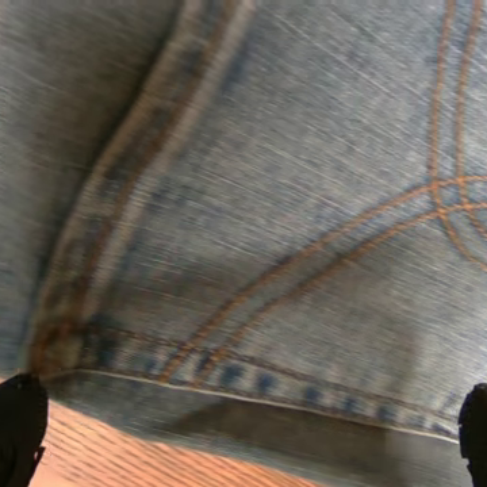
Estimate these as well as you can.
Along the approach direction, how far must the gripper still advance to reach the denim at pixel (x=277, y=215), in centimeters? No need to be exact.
4

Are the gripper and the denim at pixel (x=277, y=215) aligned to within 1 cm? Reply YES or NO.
NO.

